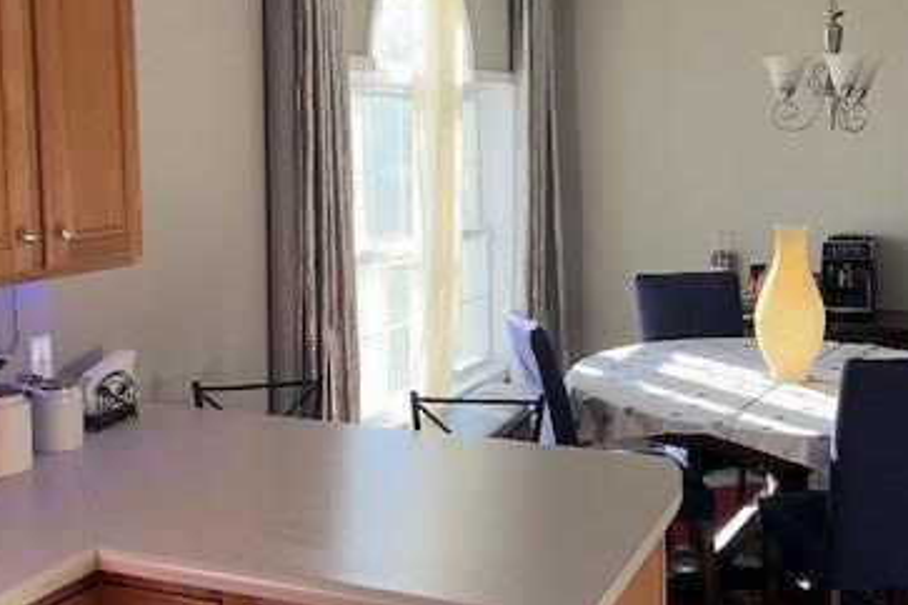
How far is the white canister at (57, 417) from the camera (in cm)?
249.4
